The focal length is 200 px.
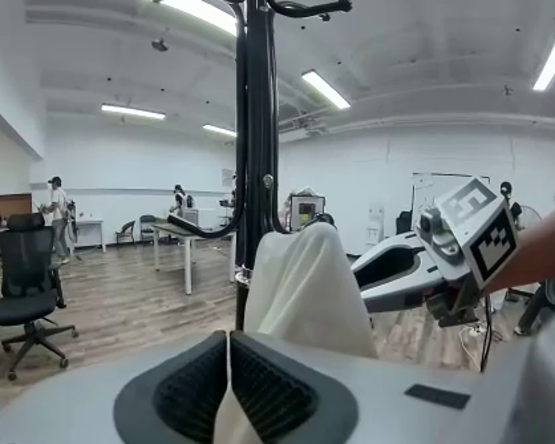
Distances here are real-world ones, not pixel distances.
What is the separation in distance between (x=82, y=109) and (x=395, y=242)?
5.206 metres

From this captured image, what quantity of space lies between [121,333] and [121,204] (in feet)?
12.285

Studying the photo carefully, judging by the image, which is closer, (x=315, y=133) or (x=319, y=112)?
(x=319, y=112)

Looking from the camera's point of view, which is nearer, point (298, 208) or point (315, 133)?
point (298, 208)

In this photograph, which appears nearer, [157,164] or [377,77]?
[377,77]

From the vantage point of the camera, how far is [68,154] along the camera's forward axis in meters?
2.655

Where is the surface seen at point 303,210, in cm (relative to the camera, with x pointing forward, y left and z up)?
(256.7, -32.6, 14.2)

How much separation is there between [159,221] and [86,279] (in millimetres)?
2735

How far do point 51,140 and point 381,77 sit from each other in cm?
662.0

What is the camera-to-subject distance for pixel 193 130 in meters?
4.707

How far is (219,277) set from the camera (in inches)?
108.29

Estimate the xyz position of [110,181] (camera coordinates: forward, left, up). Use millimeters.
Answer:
(3462, 3665, 1015)

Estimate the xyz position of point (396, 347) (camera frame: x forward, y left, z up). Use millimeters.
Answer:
(1478, -1064, -1016)

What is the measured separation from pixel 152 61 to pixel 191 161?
2871mm

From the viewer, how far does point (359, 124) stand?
3841mm

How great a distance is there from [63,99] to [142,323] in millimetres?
4371

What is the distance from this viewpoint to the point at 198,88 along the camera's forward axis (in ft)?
10.952

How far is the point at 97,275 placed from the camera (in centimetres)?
207.0

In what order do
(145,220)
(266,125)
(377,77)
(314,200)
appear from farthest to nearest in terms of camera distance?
(145,220) > (377,77) > (314,200) > (266,125)

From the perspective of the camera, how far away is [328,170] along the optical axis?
4.711 m

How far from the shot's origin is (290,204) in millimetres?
2587

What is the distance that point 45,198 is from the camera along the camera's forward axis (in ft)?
7.765

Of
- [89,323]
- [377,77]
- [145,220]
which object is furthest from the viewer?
[145,220]
